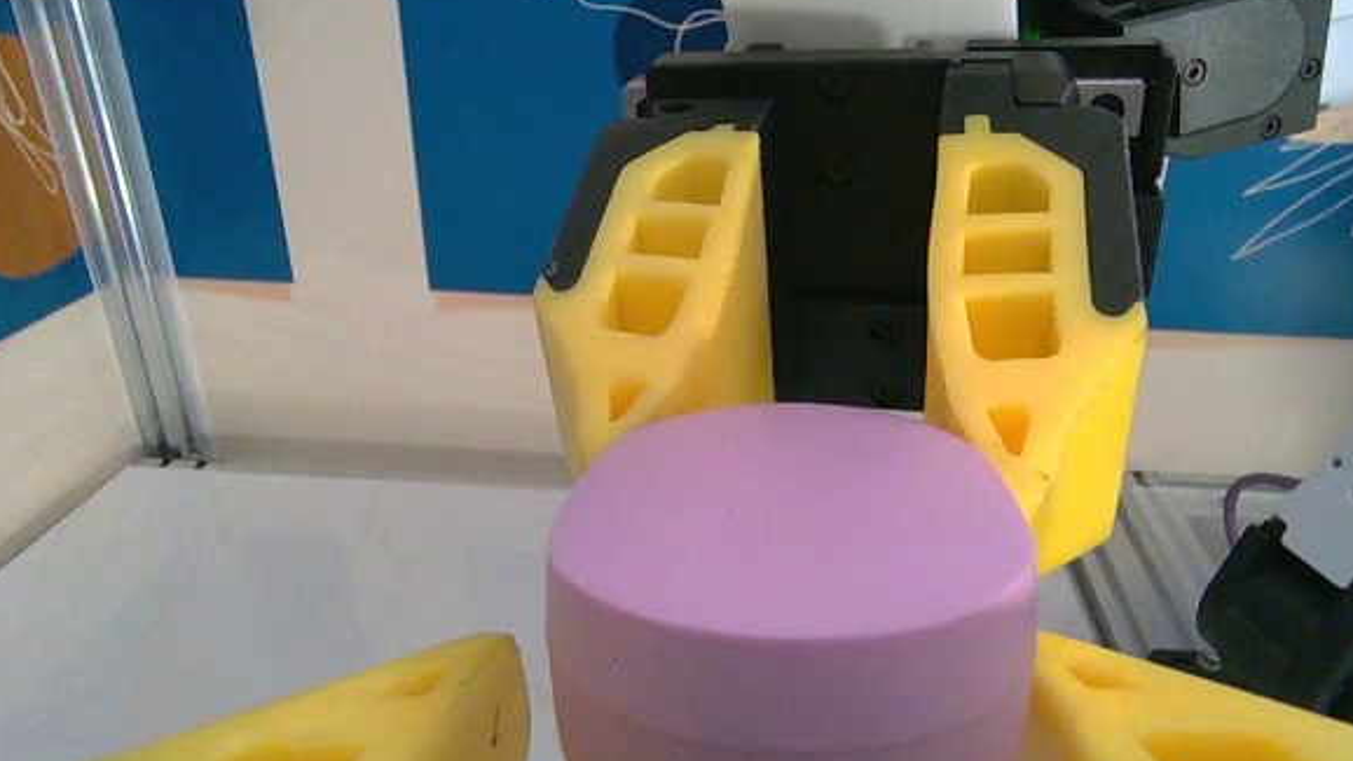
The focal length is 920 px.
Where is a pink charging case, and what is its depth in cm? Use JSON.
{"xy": [794, 586], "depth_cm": 6.9}
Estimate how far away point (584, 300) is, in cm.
12.0
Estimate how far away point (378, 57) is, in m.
0.652
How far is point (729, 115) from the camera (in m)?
0.145
